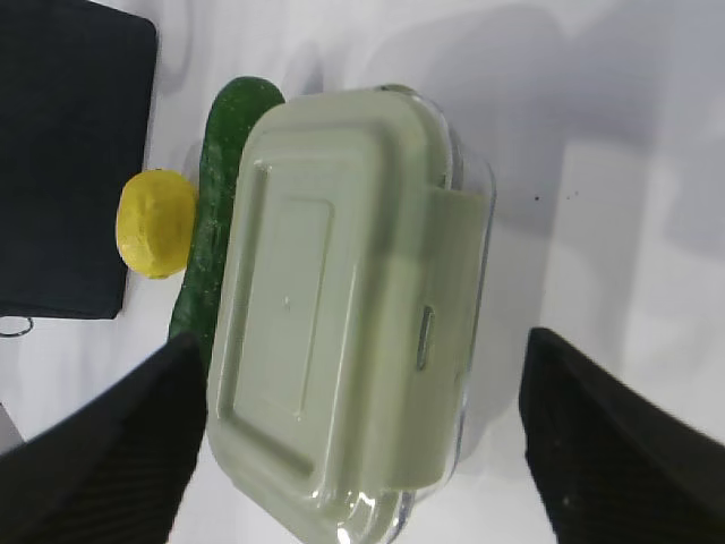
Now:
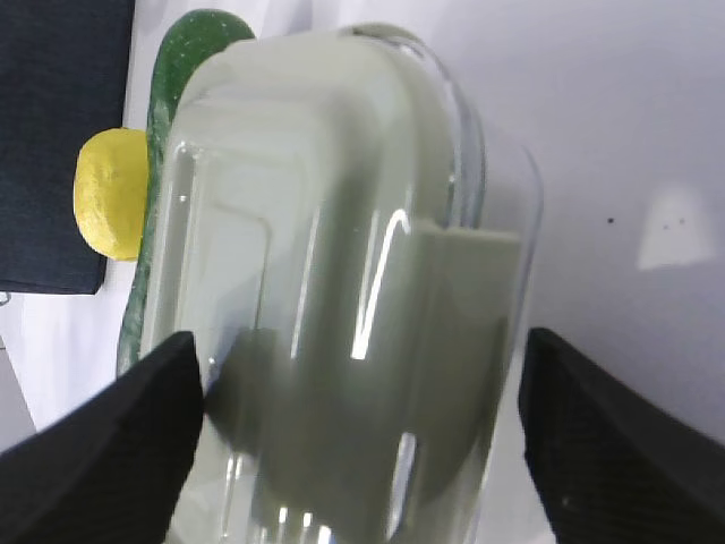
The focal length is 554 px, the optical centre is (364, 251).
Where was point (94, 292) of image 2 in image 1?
[113, 317]
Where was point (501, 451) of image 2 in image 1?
[477, 359]
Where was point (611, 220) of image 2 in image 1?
[537, 198]
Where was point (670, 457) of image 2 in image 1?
on the gripper
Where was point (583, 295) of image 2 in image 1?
[524, 246]
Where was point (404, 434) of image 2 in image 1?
[425, 306]
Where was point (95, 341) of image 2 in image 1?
[112, 363]
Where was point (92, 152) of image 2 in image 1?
[135, 188]
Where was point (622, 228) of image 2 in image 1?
[543, 201]
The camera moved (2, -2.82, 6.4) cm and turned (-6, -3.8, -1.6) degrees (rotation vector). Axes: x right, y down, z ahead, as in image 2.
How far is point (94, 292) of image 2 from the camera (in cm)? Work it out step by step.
Same point in image 1: (113, 317)
Lens distortion: small
Without the rotation = (113, 317) rotated by (6, 3.8, 1.6) degrees = (157, 251)
Disparity in x = 157 - 94 = 63 px
Pixels from centre = 157 - 364 = -207 px
Depth = (focal length · move right - pixels from centre · move ahead) / disparity = (554 · 2 - (-207) · 6.4) / 63 = (1108 - (-1324.8)) / 63 = 2432.8 / 63 = 38.6 cm
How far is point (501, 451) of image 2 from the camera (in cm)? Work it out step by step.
Same point in image 1: (477, 359)
Lens distortion: small
Without the rotation = (477, 359) rotated by (6, 3.8, 1.6) degrees = (512, 305)
Disparity in y = 305 - 451 = -146 px
Pixels from centre = 305 - 251 = 54 px
Depth = (focal length · move down - pixels from centre · move ahead) / disparity = (554 · (-2.82) - 54 · 6.4) / (-146) = (-1562.28 - 345.6) / (-146) = -1907.88 / (-146) = 13.1 cm
